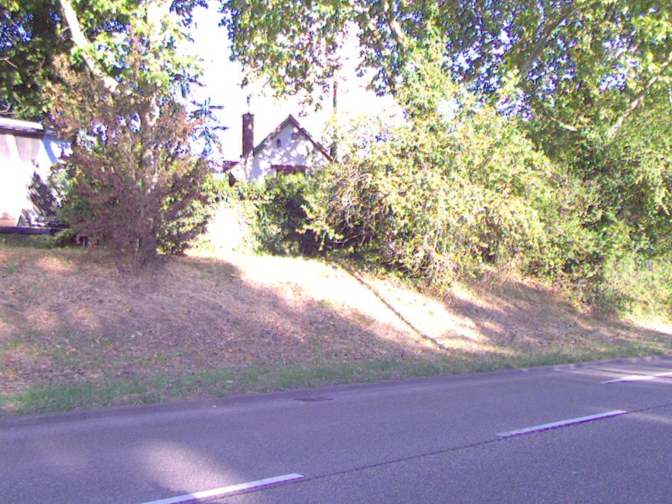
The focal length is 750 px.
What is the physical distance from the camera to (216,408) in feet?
31.6

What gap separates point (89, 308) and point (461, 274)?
34.2 ft

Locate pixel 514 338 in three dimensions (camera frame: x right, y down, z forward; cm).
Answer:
(448, 212, 1954)

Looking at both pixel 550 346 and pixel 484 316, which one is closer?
pixel 550 346

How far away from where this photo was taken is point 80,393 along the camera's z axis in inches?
372

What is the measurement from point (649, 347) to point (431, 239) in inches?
246

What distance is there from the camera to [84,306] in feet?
45.2

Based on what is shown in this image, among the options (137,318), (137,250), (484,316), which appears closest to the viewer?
(137,318)

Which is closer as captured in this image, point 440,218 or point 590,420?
point 590,420

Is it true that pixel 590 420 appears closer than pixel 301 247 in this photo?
Yes

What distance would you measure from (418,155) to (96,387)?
1344 centimetres

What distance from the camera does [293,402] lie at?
33.8 ft

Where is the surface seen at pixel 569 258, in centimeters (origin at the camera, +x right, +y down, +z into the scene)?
(829, 25, 2797)

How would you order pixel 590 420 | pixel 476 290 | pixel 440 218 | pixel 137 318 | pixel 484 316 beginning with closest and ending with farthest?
1. pixel 590 420
2. pixel 137 318
3. pixel 440 218
4. pixel 484 316
5. pixel 476 290

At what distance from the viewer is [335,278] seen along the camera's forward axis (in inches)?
796

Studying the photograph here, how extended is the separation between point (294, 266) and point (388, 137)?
4.10 metres

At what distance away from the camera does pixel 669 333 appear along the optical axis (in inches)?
979

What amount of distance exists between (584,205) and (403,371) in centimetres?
1715

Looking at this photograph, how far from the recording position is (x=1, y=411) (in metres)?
8.32

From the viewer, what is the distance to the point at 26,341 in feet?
38.9

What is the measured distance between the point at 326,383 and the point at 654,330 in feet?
55.4

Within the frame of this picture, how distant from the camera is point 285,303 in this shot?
17.3m

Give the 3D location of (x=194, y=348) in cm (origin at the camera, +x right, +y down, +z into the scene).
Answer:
(-258, 169, 1344)
